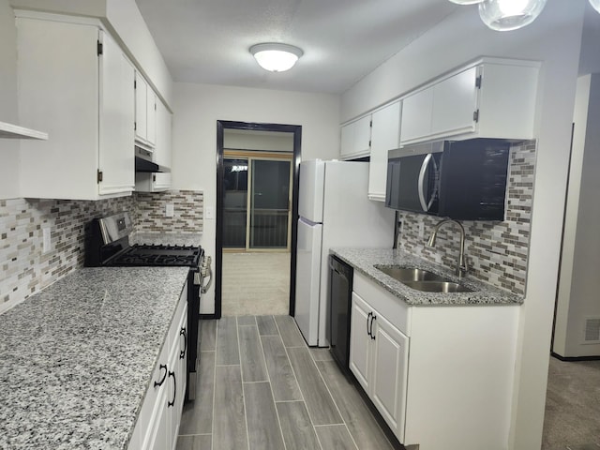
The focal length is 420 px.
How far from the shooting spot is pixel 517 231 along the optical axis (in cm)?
209

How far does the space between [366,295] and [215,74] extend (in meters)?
2.41

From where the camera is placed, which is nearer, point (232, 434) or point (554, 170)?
point (554, 170)

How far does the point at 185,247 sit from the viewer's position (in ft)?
10.6

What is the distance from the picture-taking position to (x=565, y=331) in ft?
11.5

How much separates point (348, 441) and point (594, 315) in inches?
101

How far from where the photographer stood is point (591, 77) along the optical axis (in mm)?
3295

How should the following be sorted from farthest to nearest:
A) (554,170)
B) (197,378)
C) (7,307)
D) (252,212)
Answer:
(252,212) > (197,378) > (554,170) > (7,307)

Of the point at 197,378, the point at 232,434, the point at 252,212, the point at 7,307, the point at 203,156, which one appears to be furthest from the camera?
the point at 252,212

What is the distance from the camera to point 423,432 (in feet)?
6.93

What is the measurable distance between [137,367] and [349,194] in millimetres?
2631

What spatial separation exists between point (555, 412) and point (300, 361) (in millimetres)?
1785

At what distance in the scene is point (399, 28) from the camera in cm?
254

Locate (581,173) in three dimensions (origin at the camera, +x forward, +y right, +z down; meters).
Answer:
(3.40, 2.29, -0.42)

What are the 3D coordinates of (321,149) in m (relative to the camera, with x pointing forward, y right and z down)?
(4.42, 0.22, -0.80)

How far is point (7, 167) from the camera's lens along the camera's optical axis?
1619 mm

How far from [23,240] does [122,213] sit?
1578mm

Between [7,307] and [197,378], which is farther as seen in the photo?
[197,378]

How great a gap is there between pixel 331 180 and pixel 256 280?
3.03m

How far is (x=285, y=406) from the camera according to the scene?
8.79ft

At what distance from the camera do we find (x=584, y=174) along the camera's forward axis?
11.1ft

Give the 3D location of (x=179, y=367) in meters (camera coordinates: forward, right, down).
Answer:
(2.14, -0.62, 0.73)
